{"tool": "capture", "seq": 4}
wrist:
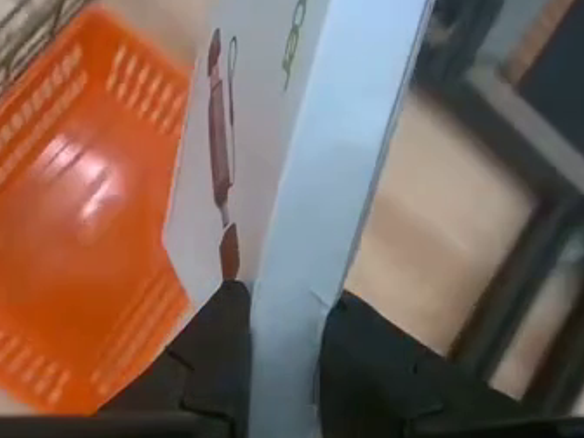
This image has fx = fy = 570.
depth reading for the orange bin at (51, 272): 269 mm
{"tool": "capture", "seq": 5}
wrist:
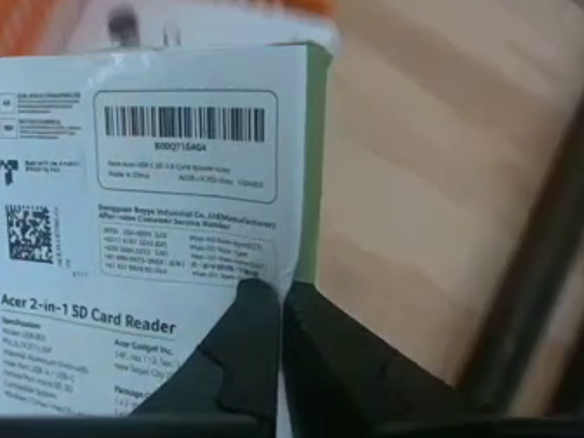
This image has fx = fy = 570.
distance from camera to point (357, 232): 280 mm
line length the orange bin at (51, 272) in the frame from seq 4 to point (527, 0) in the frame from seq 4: 360 mm
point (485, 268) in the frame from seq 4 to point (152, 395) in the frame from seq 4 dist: 331 mm
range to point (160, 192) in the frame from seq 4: 296 mm
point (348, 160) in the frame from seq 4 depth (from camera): 87 mm
